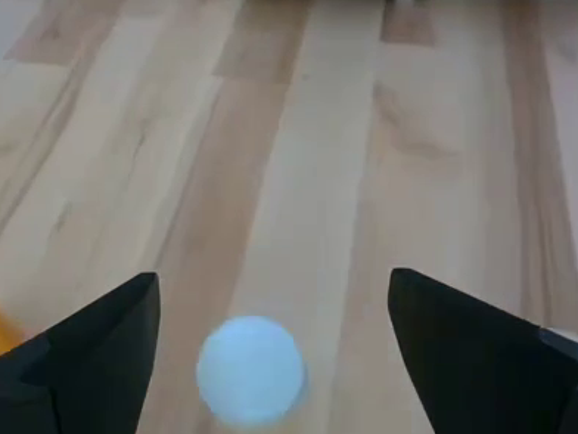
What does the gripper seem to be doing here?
Probably reaching to pick up an object.
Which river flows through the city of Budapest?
The Danube flows through Budapest.
Point [238, 3] is how far from the camera, in m? Digits only.
0.302
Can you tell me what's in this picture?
Two dark gripper fingers reach over a wooden surface with a round, pale blue object between them and parts of an orange item and a whitish item at the edges.
Which is farther out, point [361, 214] or the point at pixel [251, 369]?
point [361, 214]
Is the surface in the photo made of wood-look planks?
Yes, it looks like wood planks.
